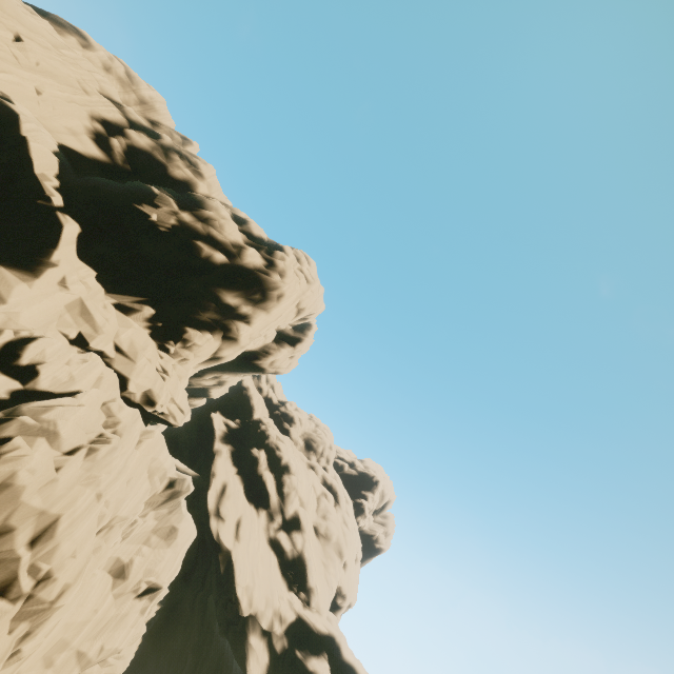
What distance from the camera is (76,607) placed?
612 inches

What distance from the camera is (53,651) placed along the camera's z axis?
1507cm

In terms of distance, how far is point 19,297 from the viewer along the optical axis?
1312 cm

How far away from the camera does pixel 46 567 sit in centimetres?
1211

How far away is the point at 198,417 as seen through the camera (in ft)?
136

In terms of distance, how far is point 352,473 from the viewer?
2483 inches

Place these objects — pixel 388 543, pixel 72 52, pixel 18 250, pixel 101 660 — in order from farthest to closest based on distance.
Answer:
pixel 388 543 > pixel 72 52 > pixel 101 660 > pixel 18 250

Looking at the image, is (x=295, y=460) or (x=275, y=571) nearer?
(x=275, y=571)

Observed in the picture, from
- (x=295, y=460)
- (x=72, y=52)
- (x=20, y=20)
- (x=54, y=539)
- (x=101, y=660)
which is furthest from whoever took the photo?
(x=295, y=460)

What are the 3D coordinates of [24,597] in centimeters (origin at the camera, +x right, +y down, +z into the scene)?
(-1092, 911, 1178)

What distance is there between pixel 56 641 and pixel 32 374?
12.6 meters

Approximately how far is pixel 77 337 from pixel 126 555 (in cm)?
1194

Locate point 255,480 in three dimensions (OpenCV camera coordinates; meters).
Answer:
(-8.48, 14.94, 35.03)

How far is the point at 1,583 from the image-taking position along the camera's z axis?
11.3 metres

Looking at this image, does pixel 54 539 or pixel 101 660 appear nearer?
pixel 54 539

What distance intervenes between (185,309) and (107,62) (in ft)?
88.3

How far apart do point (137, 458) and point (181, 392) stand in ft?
17.3

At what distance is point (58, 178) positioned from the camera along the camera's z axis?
672 inches

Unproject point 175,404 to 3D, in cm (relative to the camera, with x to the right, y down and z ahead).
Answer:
(-910, 382, 1897)

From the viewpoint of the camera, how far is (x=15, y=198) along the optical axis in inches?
623

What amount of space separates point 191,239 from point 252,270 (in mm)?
4302

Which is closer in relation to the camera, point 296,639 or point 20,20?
point 20,20

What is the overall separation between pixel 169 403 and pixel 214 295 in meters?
7.32
